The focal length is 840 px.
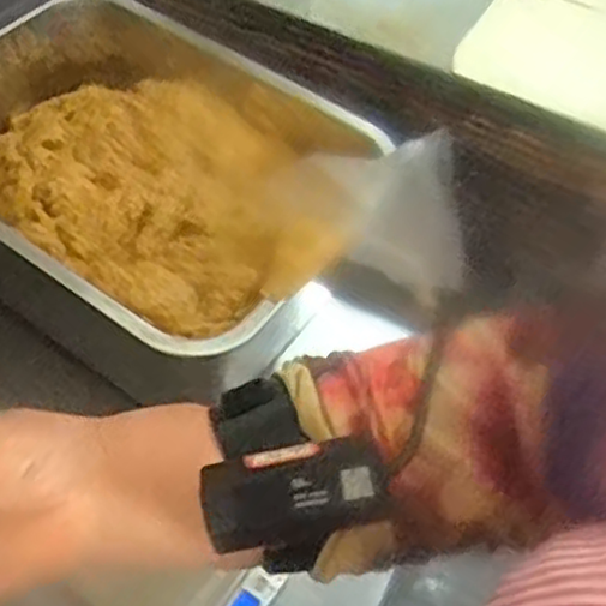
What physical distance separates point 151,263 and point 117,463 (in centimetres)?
25.2

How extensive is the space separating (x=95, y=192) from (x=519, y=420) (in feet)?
1.273

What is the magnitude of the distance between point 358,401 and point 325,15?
1.534 feet

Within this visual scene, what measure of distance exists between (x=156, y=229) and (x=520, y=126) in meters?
0.297

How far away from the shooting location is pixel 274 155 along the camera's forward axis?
2.186 feet

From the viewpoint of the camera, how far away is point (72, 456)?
0.344 meters

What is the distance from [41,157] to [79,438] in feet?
1.118

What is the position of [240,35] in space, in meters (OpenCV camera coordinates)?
(-0.055, -0.236, 0.734)

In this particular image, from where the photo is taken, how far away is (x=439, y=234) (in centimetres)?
54.4

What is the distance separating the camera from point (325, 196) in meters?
0.565

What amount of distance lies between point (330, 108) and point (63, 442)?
39.0cm

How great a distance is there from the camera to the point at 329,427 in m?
0.337

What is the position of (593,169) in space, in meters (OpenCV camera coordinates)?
(0.227, -0.105, 0.678)

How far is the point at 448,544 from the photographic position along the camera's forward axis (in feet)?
1.199

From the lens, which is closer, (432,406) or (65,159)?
(432,406)

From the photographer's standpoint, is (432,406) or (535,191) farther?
(535,191)

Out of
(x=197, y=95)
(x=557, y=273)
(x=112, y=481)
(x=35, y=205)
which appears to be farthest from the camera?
(x=557, y=273)

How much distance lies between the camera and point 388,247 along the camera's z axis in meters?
0.547

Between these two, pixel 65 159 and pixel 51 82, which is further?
pixel 51 82

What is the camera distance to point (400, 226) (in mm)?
544

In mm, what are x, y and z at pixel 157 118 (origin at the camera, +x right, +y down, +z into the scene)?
(-118, -150, 670)

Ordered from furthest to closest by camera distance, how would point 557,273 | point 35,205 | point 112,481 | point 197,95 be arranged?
1. point 557,273
2. point 197,95
3. point 35,205
4. point 112,481

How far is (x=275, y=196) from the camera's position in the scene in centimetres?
59.1
